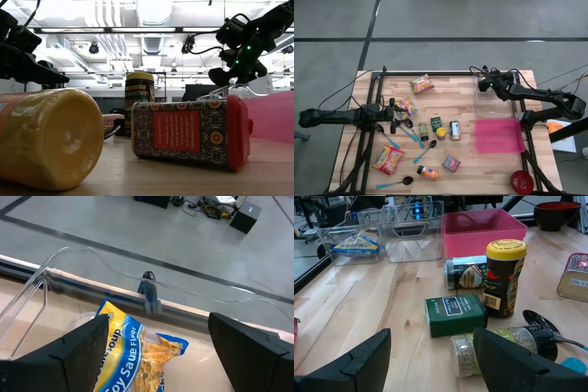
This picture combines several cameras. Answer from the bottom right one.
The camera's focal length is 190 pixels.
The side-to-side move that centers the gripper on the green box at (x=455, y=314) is 4.5cm right.
